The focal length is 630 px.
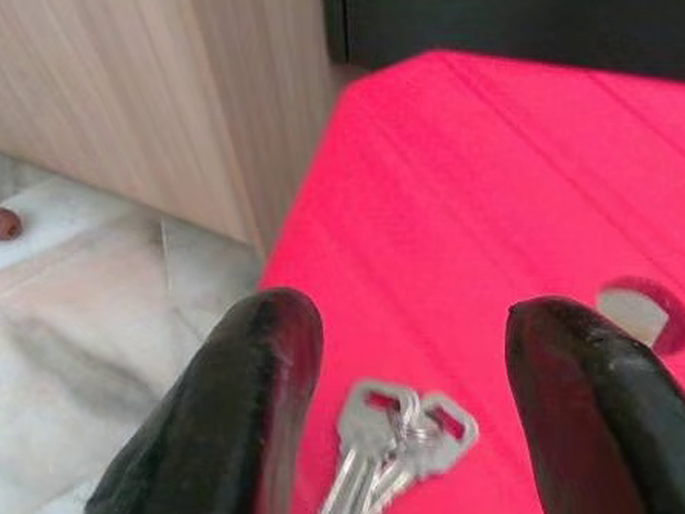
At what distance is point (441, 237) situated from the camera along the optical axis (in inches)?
8.52

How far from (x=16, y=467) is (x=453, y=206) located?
609mm

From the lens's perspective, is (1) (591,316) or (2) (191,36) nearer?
(1) (591,316)

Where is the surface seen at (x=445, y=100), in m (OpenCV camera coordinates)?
(0.044, -0.066, 0.261)

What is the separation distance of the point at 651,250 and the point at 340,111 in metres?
0.137

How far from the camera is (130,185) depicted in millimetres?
706

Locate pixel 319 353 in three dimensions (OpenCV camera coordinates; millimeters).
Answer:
(-4, 16, 102)

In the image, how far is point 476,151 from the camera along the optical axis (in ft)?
0.792

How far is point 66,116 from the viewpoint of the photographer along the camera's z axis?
643mm

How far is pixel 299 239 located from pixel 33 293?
0.662 meters

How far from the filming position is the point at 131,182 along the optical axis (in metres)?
0.700

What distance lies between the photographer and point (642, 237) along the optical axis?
208 millimetres

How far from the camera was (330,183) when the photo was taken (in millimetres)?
240

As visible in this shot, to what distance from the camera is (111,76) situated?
1.792 ft

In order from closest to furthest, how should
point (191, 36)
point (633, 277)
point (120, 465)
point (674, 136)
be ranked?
point (120, 465), point (633, 277), point (674, 136), point (191, 36)

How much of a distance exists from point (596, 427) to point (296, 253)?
16.4 centimetres

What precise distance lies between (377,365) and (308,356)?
0.331 ft

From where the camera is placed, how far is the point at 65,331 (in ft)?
2.425

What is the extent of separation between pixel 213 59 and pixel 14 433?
45.9 centimetres

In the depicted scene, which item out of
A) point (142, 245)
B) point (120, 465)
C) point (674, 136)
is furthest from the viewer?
point (142, 245)

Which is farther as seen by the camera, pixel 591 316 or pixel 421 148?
pixel 421 148

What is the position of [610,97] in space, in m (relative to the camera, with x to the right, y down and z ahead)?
(0.112, -0.067, 0.252)

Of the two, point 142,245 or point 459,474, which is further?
point 142,245
